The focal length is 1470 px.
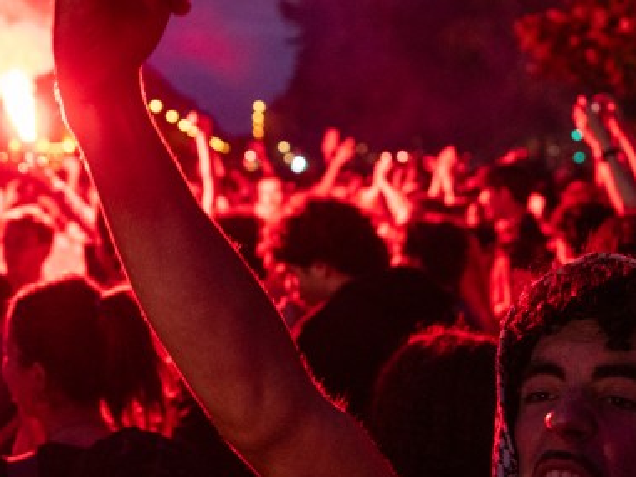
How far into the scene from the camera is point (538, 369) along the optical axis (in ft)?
7.66

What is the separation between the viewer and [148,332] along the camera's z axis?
195 inches

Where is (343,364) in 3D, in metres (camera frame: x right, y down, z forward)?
(0.09, 0.45, 5.28)

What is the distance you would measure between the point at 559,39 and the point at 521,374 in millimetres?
17473

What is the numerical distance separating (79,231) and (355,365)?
4.01m

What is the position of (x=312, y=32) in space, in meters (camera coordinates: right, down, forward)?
(-0.19, -7.01, 50.03)

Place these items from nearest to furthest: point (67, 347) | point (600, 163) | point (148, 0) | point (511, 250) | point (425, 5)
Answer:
point (148, 0), point (67, 347), point (600, 163), point (511, 250), point (425, 5)

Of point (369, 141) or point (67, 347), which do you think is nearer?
point (67, 347)

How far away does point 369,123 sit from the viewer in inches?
1808

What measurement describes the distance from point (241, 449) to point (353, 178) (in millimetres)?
12712

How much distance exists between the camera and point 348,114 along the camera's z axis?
47213 millimetres

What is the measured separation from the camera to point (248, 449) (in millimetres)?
2345

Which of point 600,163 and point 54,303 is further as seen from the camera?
point 600,163

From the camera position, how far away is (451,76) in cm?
4225

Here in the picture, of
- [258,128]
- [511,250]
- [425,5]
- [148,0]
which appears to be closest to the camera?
[148,0]

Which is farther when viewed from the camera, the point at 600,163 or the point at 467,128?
the point at 467,128

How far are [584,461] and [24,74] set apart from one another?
10642 millimetres

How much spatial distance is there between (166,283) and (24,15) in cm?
1030

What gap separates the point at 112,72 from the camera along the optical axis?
229cm

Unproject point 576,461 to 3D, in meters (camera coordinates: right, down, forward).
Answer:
(0.38, 0.33, 2.15)

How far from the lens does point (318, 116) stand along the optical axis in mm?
49905

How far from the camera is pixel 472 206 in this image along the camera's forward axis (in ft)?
40.7

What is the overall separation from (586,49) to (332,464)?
17.5 m
